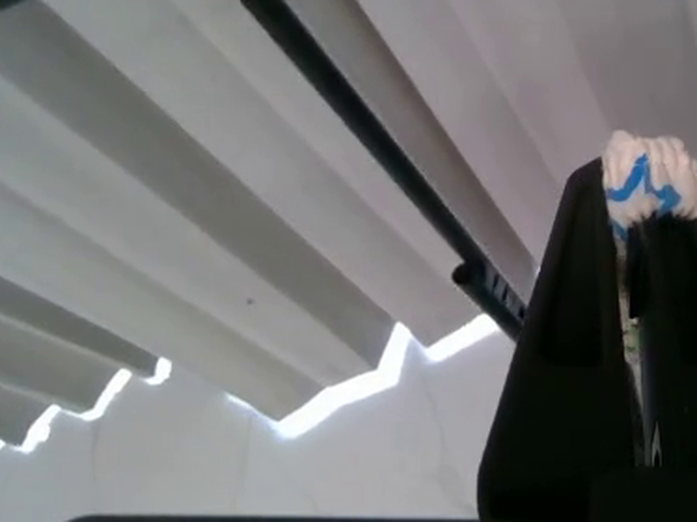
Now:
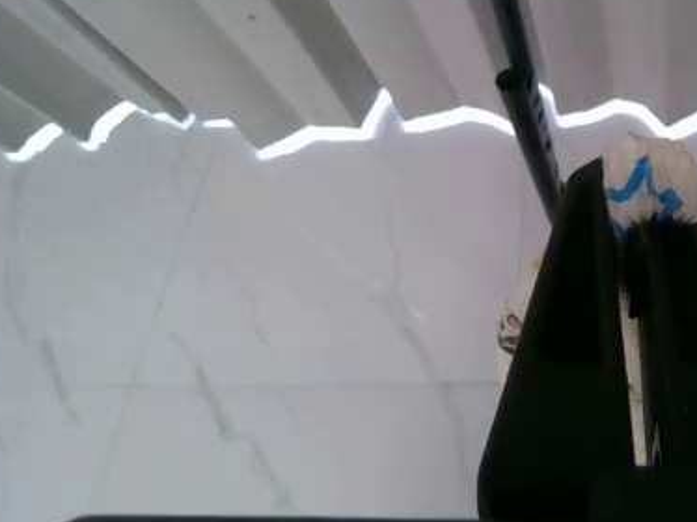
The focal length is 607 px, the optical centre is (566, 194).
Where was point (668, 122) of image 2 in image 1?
hidden
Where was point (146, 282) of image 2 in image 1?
out of view
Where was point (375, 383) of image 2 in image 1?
out of view
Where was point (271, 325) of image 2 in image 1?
out of view
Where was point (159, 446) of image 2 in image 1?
out of view
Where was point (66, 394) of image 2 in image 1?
out of view
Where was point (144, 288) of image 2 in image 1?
out of view
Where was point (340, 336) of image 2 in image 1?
out of view
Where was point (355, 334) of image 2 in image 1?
out of view
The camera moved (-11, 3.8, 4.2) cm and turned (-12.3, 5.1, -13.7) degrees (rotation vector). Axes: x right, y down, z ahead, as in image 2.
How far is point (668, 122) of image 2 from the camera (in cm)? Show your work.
Same point in image 1: hidden, so can't triangulate
Estimated depth ~ 131.2 cm
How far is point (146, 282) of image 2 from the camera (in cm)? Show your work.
Same point in image 1: out of view, so can't triangulate
Estimated depth ~ 126.9 cm
